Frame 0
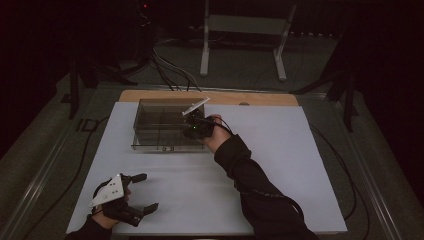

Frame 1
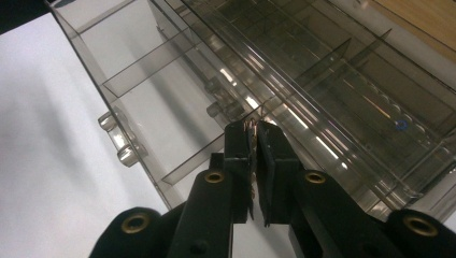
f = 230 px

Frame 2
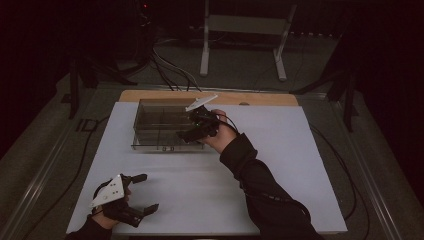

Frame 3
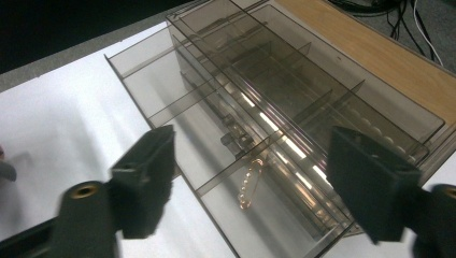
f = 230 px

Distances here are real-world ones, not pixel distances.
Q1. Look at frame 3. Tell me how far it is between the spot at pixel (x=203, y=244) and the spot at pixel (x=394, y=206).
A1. 7.2 inches

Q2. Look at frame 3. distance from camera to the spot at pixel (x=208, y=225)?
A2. 8.8 inches

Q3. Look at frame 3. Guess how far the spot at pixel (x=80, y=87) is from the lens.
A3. 12.4 inches

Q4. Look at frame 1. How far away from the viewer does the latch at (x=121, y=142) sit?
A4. 4.9 inches

